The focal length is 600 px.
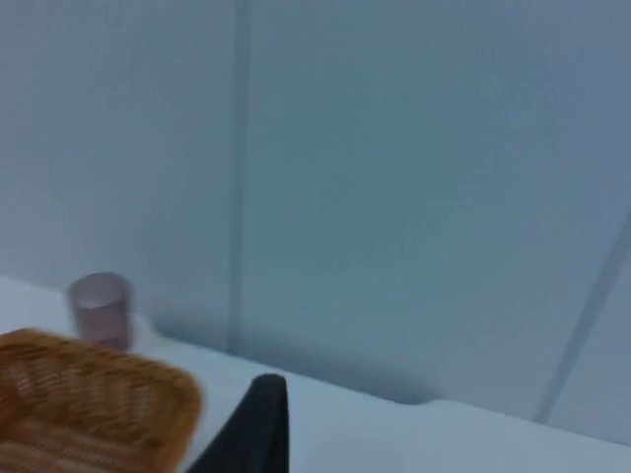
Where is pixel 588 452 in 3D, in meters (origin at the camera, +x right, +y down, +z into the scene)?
(0.316, 0.230, 0.701)

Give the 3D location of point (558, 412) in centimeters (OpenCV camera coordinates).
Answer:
(28.8, 18.7, 71.5)

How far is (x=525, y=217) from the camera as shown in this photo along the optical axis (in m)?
0.585

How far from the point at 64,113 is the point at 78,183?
0.297 ft

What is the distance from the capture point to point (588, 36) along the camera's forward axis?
1.580 feet

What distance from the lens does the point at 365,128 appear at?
586mm

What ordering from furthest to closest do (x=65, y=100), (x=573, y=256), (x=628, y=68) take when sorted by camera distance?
(x=65, y=100) → (x=573, y=256) → (x=628, y=68)

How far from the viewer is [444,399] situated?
754 mm

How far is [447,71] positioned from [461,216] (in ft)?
0.482

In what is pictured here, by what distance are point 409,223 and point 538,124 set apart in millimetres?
160

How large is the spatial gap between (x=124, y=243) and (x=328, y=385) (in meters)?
0.319

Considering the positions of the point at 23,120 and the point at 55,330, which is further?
the point at 55,330

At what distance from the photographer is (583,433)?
71.9 cm

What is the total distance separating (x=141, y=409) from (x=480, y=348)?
377mm

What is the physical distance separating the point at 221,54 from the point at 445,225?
0.281 m

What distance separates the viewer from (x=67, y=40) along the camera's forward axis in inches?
25.24

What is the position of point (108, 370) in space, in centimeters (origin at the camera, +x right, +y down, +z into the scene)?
(-19.6, 11.1, 57.8)

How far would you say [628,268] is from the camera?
58.3 centimetres

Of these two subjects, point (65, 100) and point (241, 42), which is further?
point (65, 100)

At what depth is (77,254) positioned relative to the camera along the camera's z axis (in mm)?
817

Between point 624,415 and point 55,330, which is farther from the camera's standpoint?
point 55,330

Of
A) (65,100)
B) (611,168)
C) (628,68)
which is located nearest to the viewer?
(628,68)

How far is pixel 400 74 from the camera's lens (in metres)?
0.546
